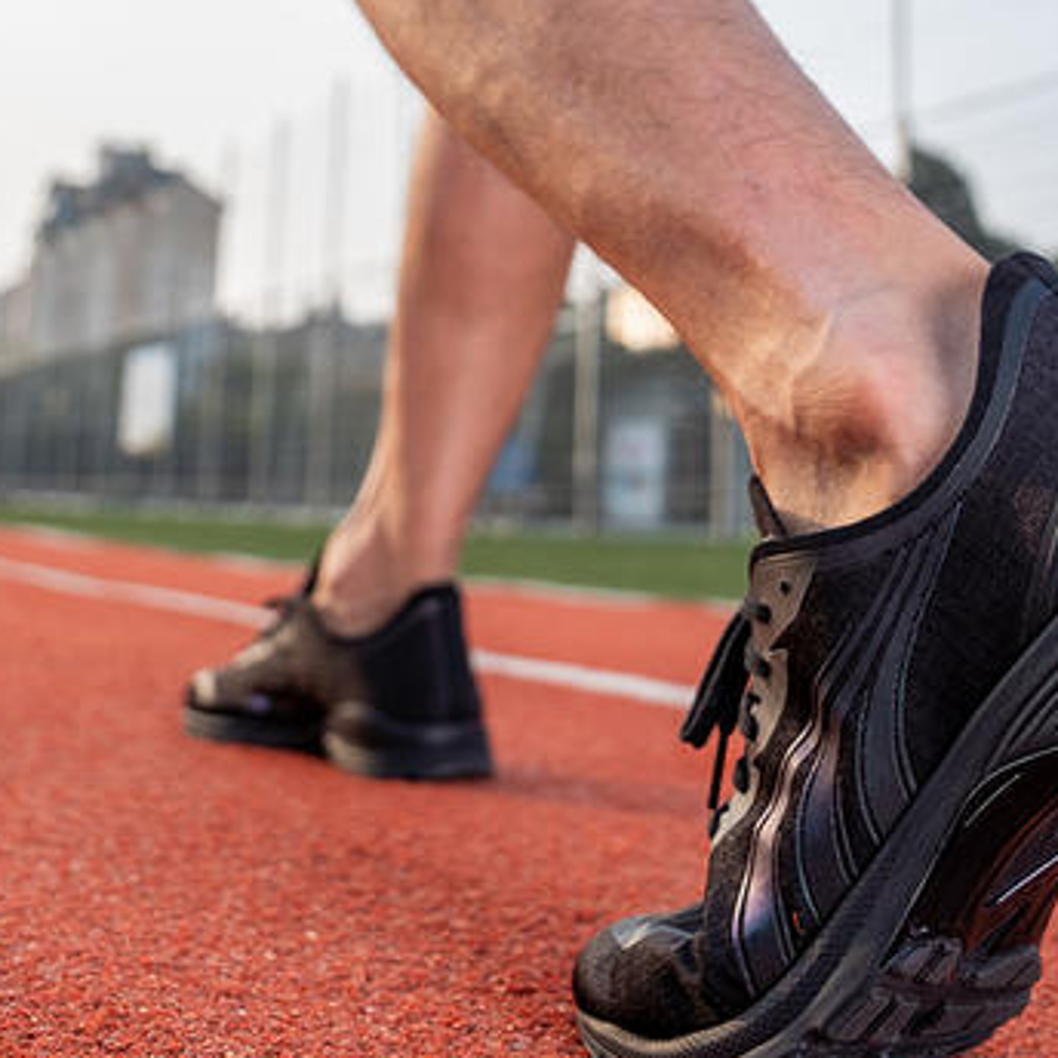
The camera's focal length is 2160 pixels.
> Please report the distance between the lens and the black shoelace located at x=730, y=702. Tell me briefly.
The camera sees the black shoelace located at x=730, y=702 at a depth of 64.6 cm.
